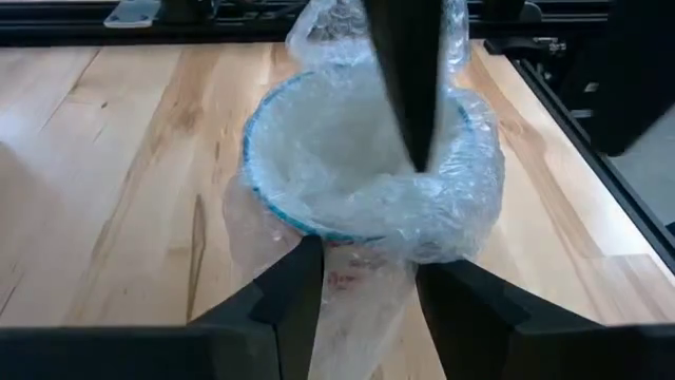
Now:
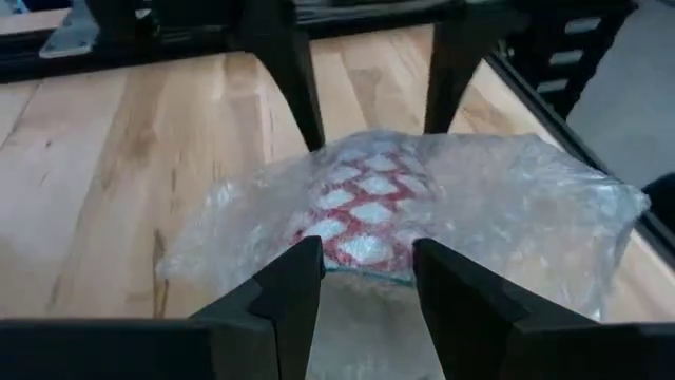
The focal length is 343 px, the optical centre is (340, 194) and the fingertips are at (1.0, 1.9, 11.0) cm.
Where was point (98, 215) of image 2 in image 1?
[145, 174]
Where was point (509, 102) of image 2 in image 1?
[543, 120]
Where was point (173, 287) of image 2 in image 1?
[209, 247]
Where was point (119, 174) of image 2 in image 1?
[167, 140]
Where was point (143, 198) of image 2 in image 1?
[188, 164]
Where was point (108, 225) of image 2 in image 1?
[153, 184]
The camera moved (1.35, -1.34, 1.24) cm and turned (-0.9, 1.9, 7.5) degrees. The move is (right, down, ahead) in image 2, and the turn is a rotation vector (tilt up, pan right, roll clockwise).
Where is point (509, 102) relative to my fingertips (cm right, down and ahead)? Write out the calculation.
Same point in image 1: (543, 120)
Lens distortion: small, but the parallax is too slight for a reliable depth
Depth by eye ≈ 27.8 cm
Right of the camera ≈ 13.9 cm
Down from the camera ≈ -7.5 cm
Offset = (right, down, depth) − fingertips = (13.9, -7.5, 27.8) − (1.0, 1.9, 11.0) = (12.9, -9.4, 16.8) cm
Would the fingertips close on that exact spot? no
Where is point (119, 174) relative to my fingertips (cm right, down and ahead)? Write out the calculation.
Same point in image 1: (167, 140)
Lens distortion: small
Corrected for the turn = (167, 140) rotated by (0.9, -1.9, -7.5) degrees = (146, 158)
Parallax in x = 146 − 119 = 27 px
Pixels from centre = 146 − 340 = -194 px
Depth = (focal length × move right − pixels from centre × move ahead) / parallax = (343 × 1.35 − (-194) × 1.24) / 27 = (463.05 − (-240.56)) / 27 = 703.61 / 27 = 26.1 cm
Right of the camera ≈ -17.0 cm
Down from the camera ≈ -1.5 cm
Offset = (right, down, depth) − fingertips = (-17.0, -1.5, 26.1) − (1.0, 1.9, 11.0) = (-18.0, -3.4, 15.1) cm
Would the fingertips close on that exact spot? no
